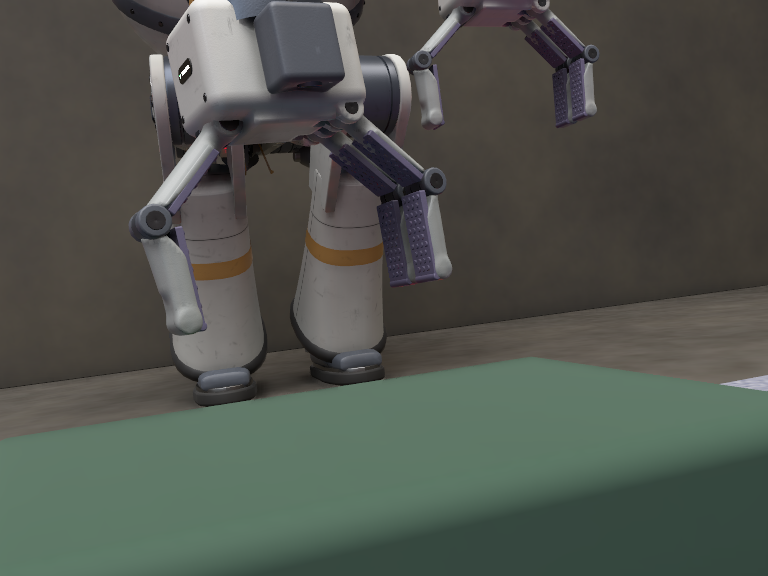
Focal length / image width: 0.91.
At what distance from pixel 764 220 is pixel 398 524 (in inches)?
79.39

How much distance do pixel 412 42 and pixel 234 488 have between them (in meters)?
1.527

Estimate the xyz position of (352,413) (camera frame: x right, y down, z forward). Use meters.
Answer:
(-0.012, 0.046, 0.258)

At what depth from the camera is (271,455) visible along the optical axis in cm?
20.6

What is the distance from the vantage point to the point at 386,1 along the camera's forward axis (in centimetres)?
155.9

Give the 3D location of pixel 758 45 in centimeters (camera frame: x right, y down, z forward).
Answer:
(100.3, -64.9, 188.8)

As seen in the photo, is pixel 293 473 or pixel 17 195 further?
pixel 17 195

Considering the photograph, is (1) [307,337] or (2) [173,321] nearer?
(2) [173,321]

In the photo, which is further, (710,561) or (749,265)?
(749,265)

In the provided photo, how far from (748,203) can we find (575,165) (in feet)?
1.753

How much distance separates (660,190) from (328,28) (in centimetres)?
163.5

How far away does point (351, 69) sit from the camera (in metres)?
0.349

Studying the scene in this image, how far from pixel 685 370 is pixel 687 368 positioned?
0.50 inches

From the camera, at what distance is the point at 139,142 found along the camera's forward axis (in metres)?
1.392

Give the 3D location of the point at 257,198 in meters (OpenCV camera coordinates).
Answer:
(-0.262, -0.186, 1.463)

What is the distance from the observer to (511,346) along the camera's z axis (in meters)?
1.126

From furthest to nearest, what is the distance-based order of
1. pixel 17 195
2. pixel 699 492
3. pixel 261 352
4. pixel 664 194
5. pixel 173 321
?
pixel 664 194
pixel 17 195
pixel 261 352
pixel 173 321
pixel 699 492

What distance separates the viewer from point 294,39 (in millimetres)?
310

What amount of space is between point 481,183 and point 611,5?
58.2 centimetres

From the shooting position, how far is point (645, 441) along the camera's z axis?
18.3 centimetres

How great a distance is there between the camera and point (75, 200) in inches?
53.29

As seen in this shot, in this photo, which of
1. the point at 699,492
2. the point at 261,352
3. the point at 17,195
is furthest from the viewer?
the point at 17,195

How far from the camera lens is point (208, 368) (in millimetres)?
863
